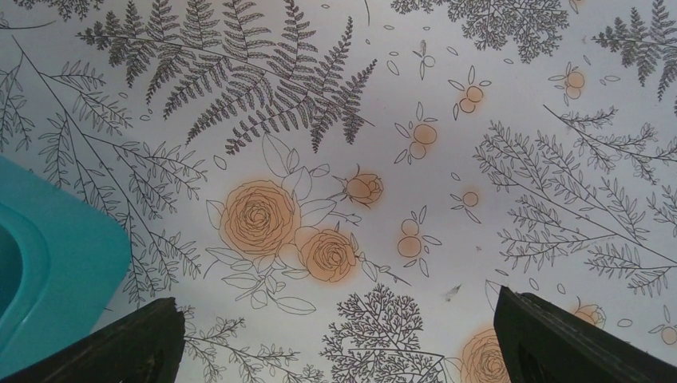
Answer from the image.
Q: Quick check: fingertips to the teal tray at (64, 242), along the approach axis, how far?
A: Measured along the approach axis, the fingertips are short of the teal tray at (64, 242) by 34 mm.
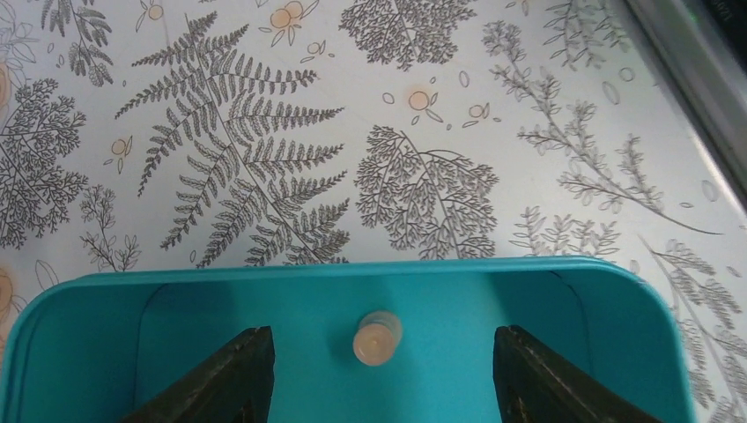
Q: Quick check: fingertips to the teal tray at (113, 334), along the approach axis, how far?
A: Measured along the approach axis, the fingertips are short of the teal tray at (113, 334) by 39 mm.
